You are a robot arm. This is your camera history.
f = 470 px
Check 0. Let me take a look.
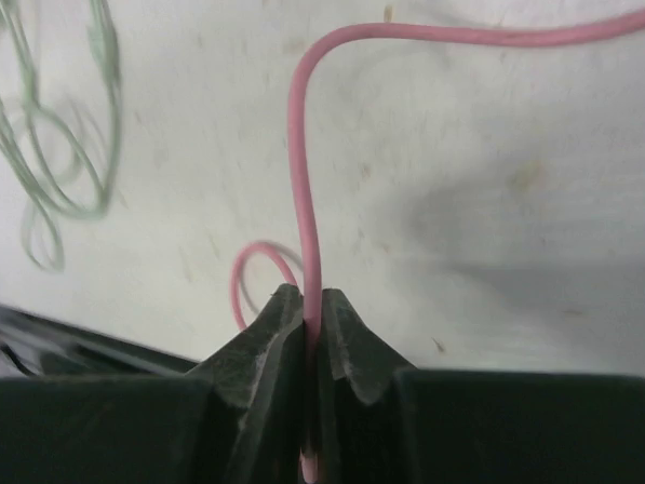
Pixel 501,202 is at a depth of 14.4 cm.
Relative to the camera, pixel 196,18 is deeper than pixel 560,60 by 8.2 cm.
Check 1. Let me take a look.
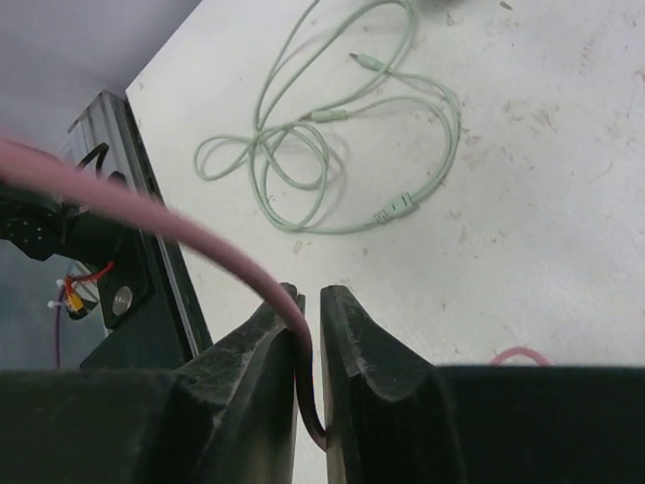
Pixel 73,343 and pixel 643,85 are 55.5 cm apart.
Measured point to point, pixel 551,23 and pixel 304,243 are 23.6 cm apart.
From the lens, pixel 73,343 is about 50.9 cm away.
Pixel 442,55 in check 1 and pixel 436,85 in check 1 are 4.1 cm apart.
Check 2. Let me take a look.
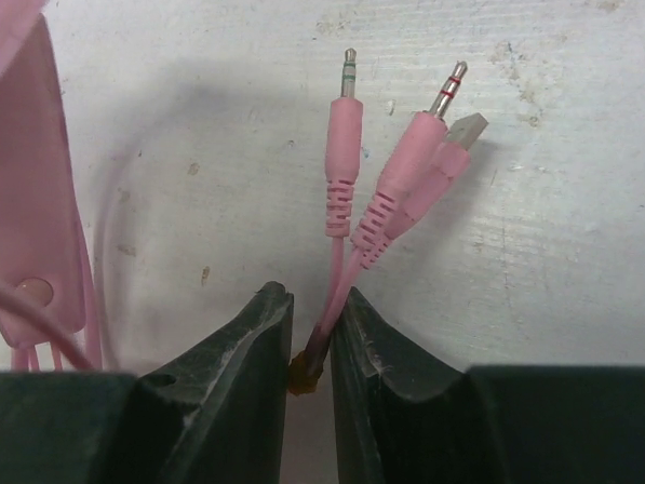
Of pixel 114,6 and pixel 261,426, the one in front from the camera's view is pixel 261,426.
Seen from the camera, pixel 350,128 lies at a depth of 11.5 cm.
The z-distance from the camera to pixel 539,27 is 13.9 cm.
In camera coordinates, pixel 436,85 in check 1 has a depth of 33.8 cm.
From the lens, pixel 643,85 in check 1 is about 27.1 cm away.
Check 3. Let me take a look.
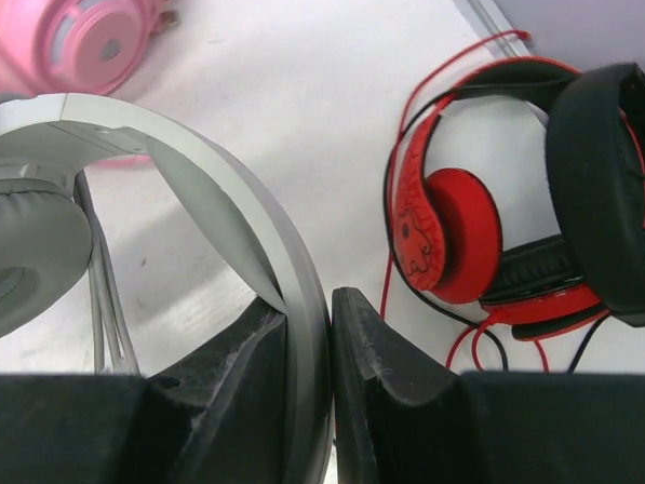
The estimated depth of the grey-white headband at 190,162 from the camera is 12.9 cm.
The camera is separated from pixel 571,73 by 33.1 cm.
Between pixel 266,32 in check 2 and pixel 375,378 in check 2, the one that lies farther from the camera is pixel 266,32 in check 2.
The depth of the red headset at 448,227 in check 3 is 27.4 cm.
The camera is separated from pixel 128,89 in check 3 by 35.4 cm.
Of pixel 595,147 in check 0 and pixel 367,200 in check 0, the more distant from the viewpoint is pixel 367,200 in check 0.
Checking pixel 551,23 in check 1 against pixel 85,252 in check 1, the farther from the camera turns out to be pixel 85,252 in check 1.
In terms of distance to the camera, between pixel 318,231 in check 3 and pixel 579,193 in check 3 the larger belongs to pixel 318,231 in check 3.
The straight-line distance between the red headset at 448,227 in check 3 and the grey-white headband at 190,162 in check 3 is 18.2 cm.
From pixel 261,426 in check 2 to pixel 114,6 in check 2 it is 21.1 cm.
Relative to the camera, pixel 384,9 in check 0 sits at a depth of 14.9 cm.
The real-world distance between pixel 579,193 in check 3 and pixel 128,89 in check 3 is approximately 31.7 cm.
